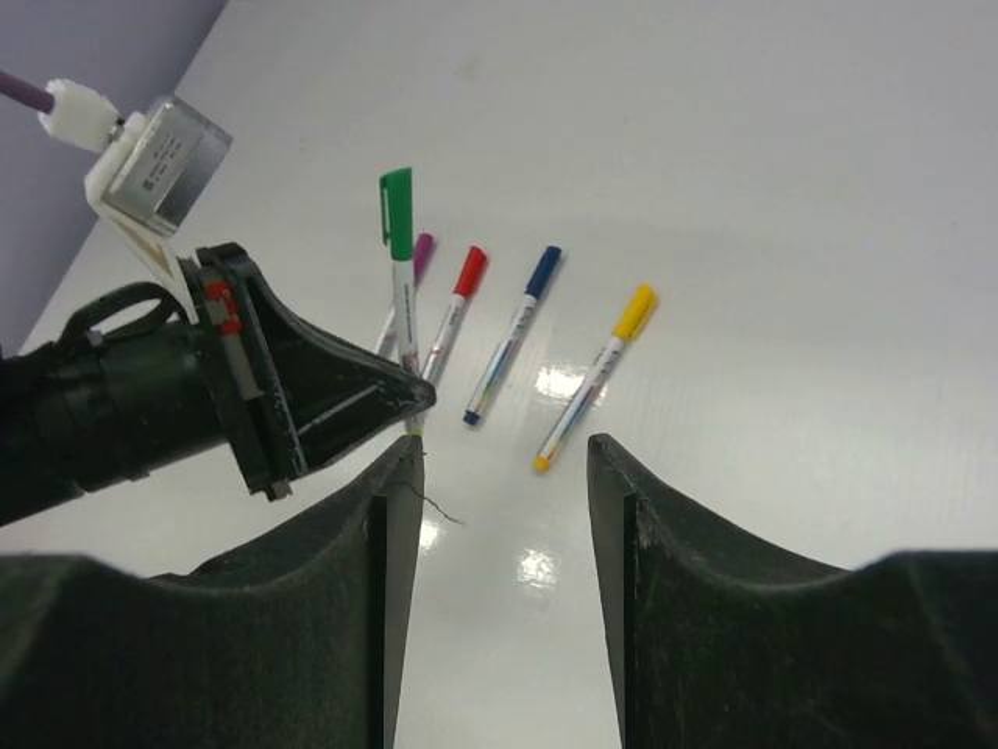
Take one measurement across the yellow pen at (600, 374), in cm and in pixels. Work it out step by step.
Physical size ≈ 14.0 cm
Edge pixels: (542, 472), (652, 289)
Size in pixels = sqrt((652 - 542)^2 + (472 - 289)^2) = 214 px
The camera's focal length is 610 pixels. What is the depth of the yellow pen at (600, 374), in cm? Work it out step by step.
Distance from the camera = focal length * physical size / size in pixels = 610 * 14.0 / 214 = 39.9 cm
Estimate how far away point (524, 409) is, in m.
0.411
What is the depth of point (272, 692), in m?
0.061
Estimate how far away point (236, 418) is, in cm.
23.8
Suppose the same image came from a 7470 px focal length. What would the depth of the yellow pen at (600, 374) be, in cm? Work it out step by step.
Distance from the camera = focal length * physical size / size in pixels = 7470 * 14.0 / 214 = 488.7 cm
